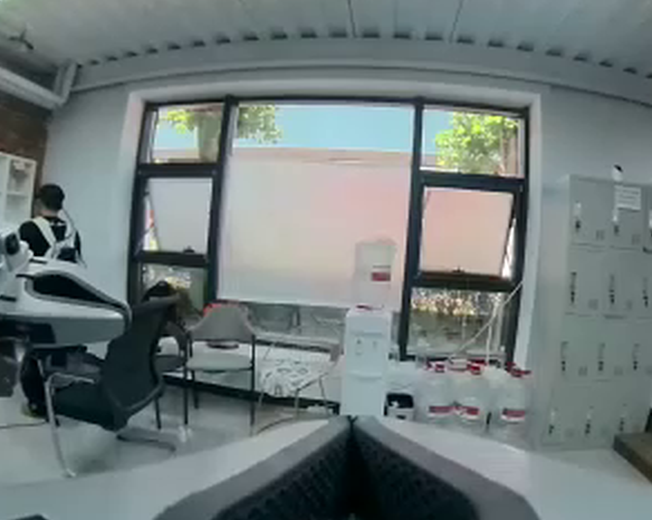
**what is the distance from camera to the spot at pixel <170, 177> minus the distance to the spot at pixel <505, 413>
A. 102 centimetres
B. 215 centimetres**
A.

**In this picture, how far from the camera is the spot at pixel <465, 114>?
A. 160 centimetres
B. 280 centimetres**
B.

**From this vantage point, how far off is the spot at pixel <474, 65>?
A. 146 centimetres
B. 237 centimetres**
B.

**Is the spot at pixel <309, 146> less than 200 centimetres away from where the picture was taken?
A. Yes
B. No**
B.

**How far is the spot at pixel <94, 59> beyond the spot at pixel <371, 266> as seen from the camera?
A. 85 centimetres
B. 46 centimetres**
B.

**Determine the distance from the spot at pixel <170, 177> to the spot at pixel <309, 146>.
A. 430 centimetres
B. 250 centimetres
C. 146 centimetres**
C.

